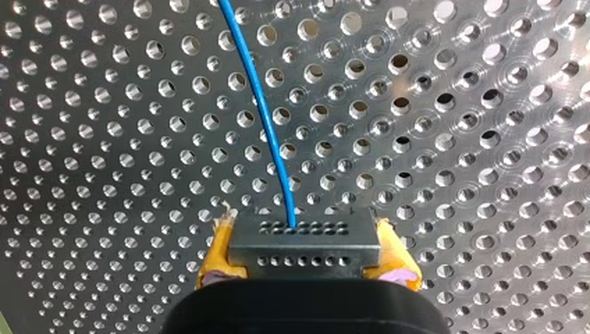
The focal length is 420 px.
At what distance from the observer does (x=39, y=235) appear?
0.30 metres

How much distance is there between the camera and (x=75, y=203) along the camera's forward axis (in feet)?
0.92

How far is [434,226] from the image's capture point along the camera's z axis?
23.0cm

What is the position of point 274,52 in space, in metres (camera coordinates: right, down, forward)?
(-0.011, -0.061, 0.203)

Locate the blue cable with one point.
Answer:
[269, 131]

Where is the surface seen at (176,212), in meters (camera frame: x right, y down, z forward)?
(-0.077, 0.021, 0.266)

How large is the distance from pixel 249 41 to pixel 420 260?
0.503 feet

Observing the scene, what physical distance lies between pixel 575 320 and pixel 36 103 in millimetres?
336

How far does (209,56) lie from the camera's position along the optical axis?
21.1cm

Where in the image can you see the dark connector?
(304, 241)

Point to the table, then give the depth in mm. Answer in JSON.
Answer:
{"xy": [451, 105], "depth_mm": 199}

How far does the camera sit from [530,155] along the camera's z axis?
0.20m

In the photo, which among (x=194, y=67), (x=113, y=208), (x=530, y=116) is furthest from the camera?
(x=113, y=208)

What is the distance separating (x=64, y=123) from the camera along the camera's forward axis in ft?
0.81

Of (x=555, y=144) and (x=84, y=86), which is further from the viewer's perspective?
(x=84, y=86)

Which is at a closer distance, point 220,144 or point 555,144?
point 555,144

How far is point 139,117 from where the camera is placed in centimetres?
23.6

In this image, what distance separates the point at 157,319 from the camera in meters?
0.32

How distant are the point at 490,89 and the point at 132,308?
11.16 inches

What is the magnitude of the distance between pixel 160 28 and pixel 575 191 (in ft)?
0.72
